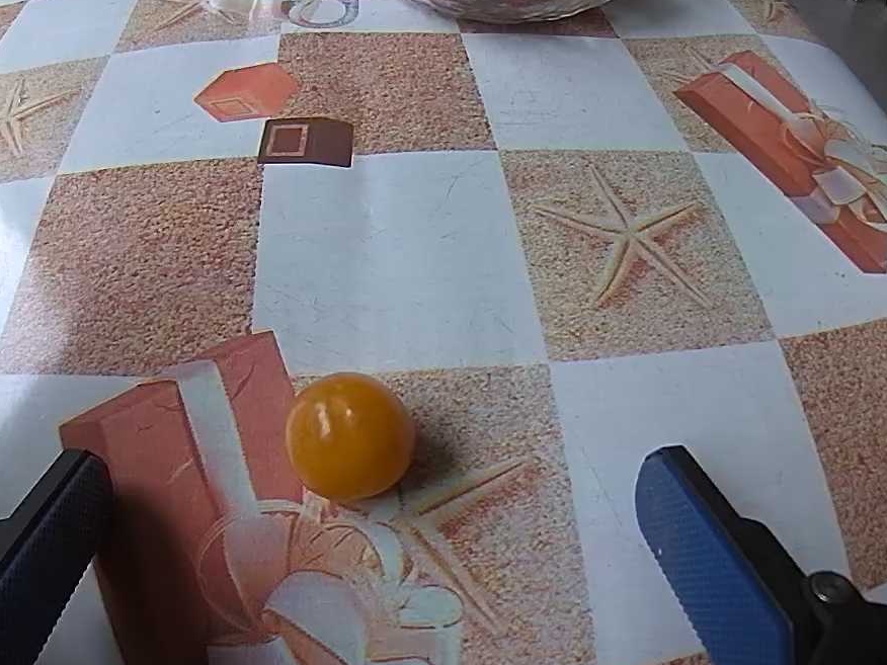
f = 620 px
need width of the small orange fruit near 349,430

Probably around 0.022 m.

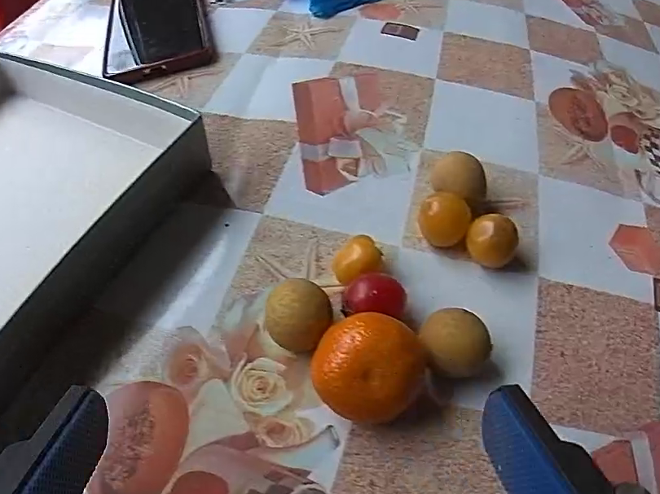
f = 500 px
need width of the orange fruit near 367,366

Probably around 0.036 m.

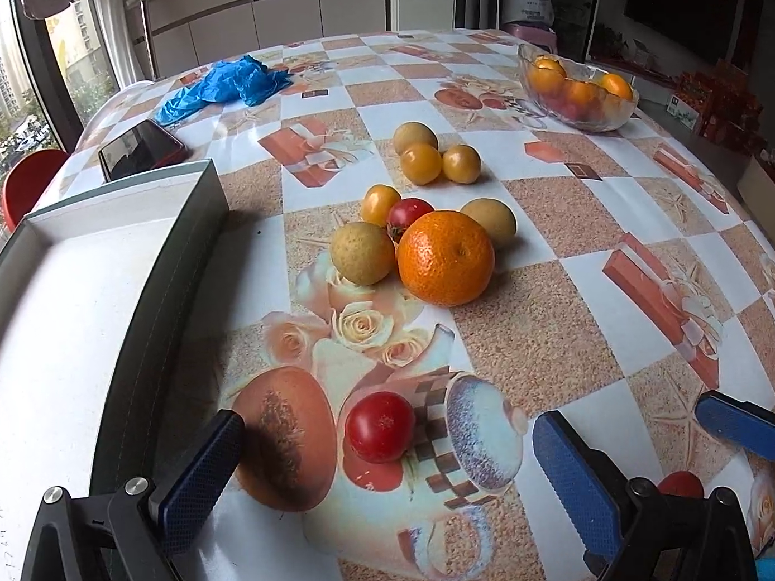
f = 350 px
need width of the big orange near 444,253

Probably around 0.036 m.

